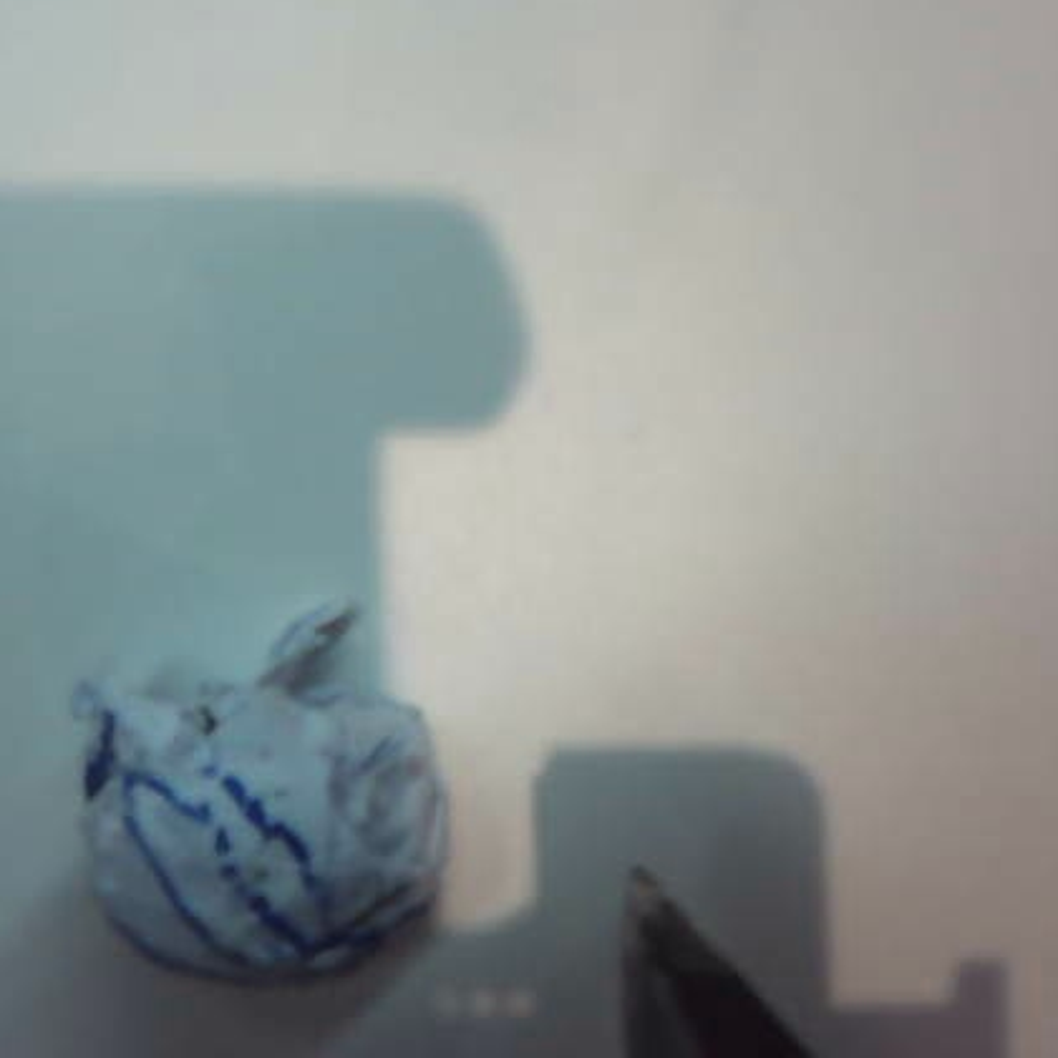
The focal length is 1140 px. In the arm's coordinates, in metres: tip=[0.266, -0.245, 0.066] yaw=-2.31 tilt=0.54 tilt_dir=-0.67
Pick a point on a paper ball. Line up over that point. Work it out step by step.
Paper ball: at (260, 827)
Where the gripper would land: (275, 883)
Offset right in the picture: about -0.002 m
Offset up in the picture: about 0.005 m
Picture right, in the arm's axes = (cos(yaw), sin(yaw)) = (cos(-2.31), sin(-2.31)) = (-0.674, -0.739)
Picture up, in the arm's axes = (-sin(yaw), cos(yaw)) = (0.739, -0.674)
Move = offset right * picture right + offset up * picture up = -0.002 * (-0.674, -0.739) + 0.005 * (0.739, -0.674) = (0.005, -0.002) m
New position = tip + move = (0.266, -0.245) + (0.005, -0.002) = (0.271, -0.247) m
Length of the move = sqrt(0.005^2 + (-0.002)^2) = 0.005 m
Lined up before moving (within 0.02 m)? 0.005 < 0.02, so yes
